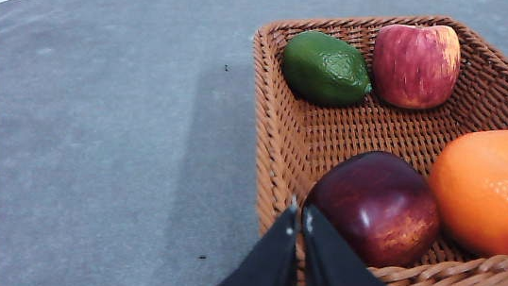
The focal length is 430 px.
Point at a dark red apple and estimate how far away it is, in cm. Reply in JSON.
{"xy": [375, 199], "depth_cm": 19.9}
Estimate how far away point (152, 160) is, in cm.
33.1
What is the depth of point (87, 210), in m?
0.286
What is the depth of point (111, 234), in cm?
26.9
